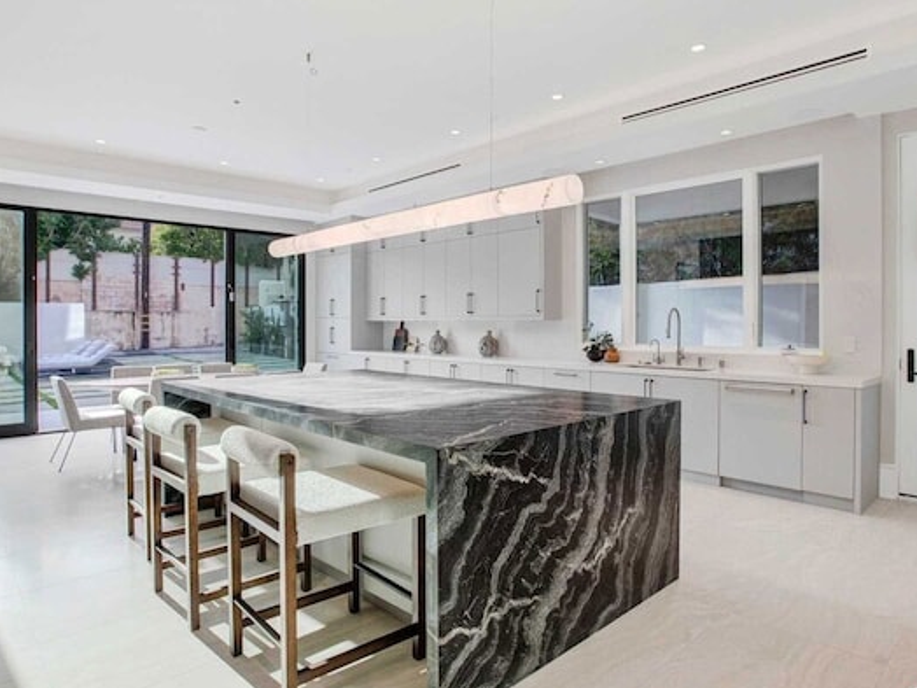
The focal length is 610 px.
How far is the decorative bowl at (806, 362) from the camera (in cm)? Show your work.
Edge pixels: (784, 359), (828, 360)
Actual span ≈ 32.2 cm
Apparent span = √((828 - 784)² + (360 - 359)²) = 44 px
Distance from the camera = focal length · actual span / apparent span = 610 · 32.2 / 44 = 446.4 cm
